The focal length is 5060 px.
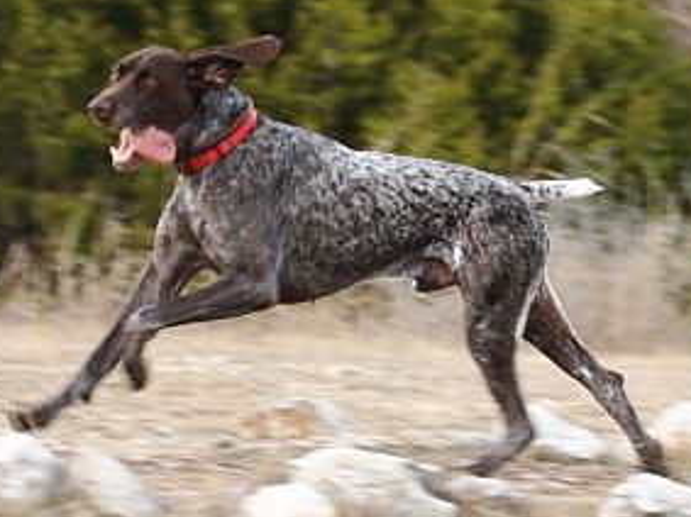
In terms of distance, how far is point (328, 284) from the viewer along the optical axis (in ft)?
48.8

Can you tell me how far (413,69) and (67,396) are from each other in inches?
471

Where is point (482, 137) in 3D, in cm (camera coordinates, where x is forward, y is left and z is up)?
(2691, -73, 64)

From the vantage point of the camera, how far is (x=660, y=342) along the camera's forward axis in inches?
951

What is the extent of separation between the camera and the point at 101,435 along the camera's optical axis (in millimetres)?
15371

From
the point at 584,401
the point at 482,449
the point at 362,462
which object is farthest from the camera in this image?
the point at 584,401

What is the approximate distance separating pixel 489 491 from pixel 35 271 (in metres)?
13.3

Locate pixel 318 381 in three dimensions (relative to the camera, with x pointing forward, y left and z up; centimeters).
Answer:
(1897, 10, -46)

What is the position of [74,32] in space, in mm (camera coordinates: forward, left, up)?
(26689, 1427, 1189)

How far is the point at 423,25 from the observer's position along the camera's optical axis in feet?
89.5

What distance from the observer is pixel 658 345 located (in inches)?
947

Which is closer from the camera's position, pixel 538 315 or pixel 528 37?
pixel 538 315

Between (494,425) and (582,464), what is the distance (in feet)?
4.79

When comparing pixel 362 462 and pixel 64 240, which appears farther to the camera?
pixel 64 240

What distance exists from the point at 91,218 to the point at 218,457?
12389 millimetres

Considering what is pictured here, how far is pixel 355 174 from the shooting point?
14750 mm

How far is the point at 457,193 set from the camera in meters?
14.6

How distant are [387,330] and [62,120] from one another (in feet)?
10.4

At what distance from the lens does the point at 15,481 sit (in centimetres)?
1246

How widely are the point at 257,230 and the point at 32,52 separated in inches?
488

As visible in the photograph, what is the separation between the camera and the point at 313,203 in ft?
48.2

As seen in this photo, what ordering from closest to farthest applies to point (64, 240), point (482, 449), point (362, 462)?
point (362, 462)
point (482, 449)
point (64, 240)
